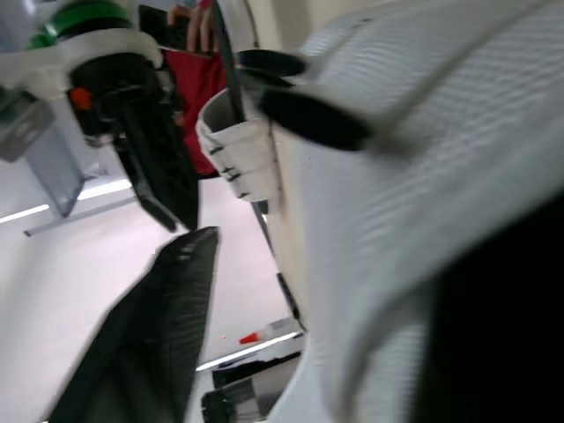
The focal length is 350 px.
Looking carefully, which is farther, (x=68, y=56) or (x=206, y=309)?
(x=68, y=56)

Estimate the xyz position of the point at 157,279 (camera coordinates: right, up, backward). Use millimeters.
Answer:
(-26, -14, -73)

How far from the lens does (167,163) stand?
0.177 metres

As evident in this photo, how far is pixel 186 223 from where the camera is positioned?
0.591 ft

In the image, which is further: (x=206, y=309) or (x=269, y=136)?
(x=269, y=136)

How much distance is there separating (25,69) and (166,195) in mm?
97

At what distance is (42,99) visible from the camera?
0.188 m

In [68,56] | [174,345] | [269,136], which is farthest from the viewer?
[269,136]

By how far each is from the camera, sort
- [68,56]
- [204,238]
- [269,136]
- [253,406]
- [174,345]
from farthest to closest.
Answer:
[253,406], [269,136], [68,56], [204,238], [174,345]

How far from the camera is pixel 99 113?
177mm

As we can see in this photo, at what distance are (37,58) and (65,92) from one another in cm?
1.9

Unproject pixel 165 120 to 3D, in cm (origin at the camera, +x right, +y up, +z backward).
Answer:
(-6.4, 5.0, -18.6)

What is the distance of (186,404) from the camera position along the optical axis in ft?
0.239

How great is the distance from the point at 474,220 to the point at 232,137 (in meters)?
0.336

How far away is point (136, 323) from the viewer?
0.208 feet

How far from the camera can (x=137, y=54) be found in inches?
7.35

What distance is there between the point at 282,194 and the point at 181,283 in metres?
0.311

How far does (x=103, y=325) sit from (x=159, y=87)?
0.162 m

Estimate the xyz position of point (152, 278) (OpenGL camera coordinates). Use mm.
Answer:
(-27, -14, -73)

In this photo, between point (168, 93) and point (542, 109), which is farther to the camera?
point (168, 93)

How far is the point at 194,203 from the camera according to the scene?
0.597 feet

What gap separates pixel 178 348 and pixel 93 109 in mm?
153

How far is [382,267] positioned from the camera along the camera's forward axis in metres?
0.060
